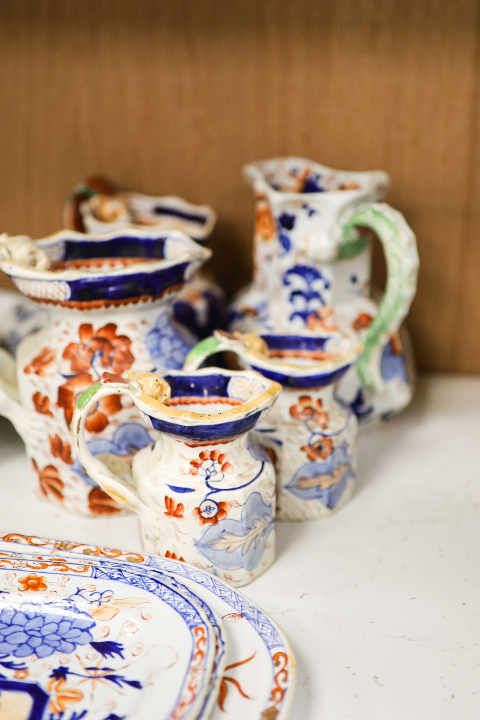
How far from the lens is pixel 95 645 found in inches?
17.5

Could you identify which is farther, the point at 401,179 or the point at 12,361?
the point at 401,179

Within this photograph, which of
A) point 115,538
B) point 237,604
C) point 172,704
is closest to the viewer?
point 172,704

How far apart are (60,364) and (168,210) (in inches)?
12.8

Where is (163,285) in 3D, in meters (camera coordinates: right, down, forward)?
(-0.06, -0.06, 0.59)

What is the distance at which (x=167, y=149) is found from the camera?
35.8 inches

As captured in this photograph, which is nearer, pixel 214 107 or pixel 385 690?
pixel 385 690

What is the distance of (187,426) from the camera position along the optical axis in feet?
1.56

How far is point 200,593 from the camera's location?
0.47 metres

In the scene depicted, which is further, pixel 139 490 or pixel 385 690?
pixel 139 490

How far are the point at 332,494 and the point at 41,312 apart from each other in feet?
1.17

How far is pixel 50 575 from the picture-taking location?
486mm

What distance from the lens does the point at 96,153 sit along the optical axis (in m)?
0.93

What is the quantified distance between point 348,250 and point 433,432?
0.21 metres

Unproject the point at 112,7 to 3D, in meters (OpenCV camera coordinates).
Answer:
(-0.15, -0.42, 0.86)

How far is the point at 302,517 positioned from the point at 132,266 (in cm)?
25

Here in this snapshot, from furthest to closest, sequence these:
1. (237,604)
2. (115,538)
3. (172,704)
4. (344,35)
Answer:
(344,35) → (115,538) → (237,604) → (172,704)

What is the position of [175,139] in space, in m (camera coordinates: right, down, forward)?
(-0.08, -0.27, 0.90)

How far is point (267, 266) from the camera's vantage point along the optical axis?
743 mm

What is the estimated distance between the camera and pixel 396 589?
52cm

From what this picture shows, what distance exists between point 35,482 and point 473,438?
431 mm

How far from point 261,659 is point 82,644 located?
11 centimetres

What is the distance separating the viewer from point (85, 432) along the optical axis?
1.92 feet
